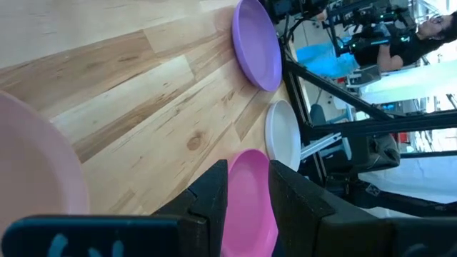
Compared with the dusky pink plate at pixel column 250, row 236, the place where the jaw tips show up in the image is higher.
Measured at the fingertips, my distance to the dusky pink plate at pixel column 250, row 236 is 337mm.
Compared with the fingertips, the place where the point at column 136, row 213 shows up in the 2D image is lower.
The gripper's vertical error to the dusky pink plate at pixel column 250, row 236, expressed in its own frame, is 256mm down.
